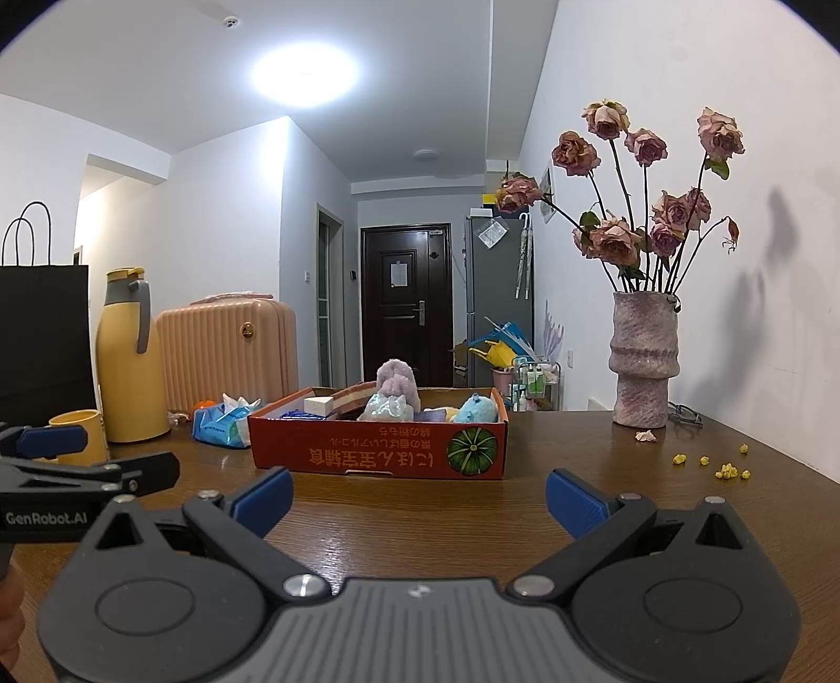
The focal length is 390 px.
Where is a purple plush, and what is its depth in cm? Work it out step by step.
Position in the image: (395, 378)
Endpoints: (378, 370), (417, 392)
Apparent size = sqrt((417 - 378)^2 + (392 - 370)^2) = 45 px
True size ≈ 5.9 cm
Distance = focal length * true size / apparent size = 390 * 5.9 / 45 = 51.1 cm
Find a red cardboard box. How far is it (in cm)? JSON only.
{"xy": [334, 444], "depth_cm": 45.4}
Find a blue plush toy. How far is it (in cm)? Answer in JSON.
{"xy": [479, 409], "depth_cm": 47.9}
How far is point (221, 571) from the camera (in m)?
0.05
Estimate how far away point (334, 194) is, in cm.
391.5
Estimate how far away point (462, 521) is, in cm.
35.1
